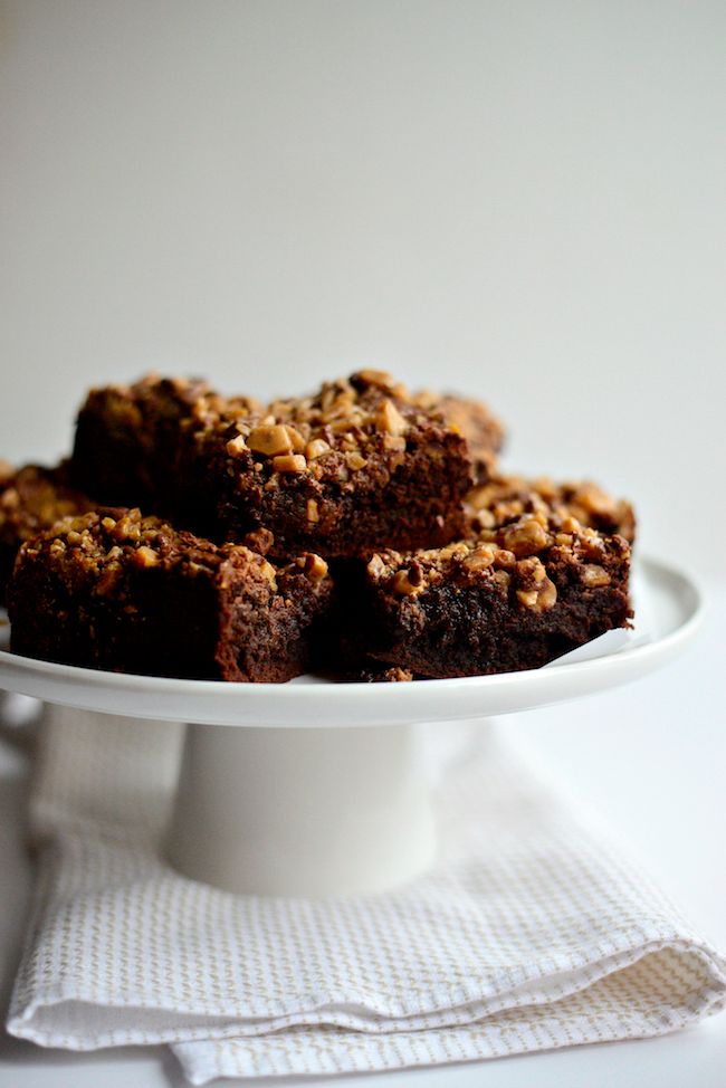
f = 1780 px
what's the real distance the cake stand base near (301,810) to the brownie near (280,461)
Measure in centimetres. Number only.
8.5
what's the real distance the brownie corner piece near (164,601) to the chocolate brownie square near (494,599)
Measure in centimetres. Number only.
7.4
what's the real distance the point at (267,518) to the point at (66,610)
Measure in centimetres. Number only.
5.0
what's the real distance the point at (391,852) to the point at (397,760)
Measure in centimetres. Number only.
2.2
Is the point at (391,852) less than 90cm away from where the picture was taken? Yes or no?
yes
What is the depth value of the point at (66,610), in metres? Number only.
0.398
